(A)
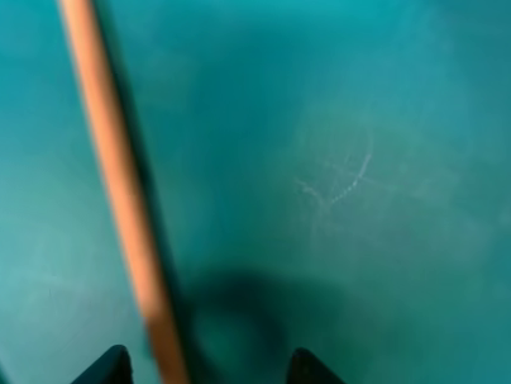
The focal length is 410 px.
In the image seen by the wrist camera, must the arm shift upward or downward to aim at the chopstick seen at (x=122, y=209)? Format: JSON {"result": "up"}
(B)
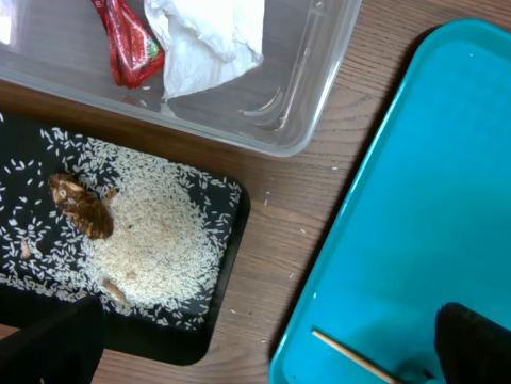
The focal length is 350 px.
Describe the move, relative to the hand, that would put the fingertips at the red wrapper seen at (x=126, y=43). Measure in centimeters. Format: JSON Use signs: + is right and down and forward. {"right_cm": -11.5, "down_cm": -5.9, "forward_cm": 22.5}
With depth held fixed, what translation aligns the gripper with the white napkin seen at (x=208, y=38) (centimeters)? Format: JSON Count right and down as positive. {"right_cm": -5.0, "down_cm": -6.2}
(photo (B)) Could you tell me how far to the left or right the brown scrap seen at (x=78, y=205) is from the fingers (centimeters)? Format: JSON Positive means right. {"right_cm": -17.1}
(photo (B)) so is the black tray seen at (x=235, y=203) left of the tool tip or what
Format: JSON {"result": true}
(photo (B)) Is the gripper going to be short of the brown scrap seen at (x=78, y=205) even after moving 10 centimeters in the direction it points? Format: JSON {"result": true}
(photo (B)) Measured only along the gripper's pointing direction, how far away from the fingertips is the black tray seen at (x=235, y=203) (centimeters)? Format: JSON {"result_cm": 22.0}
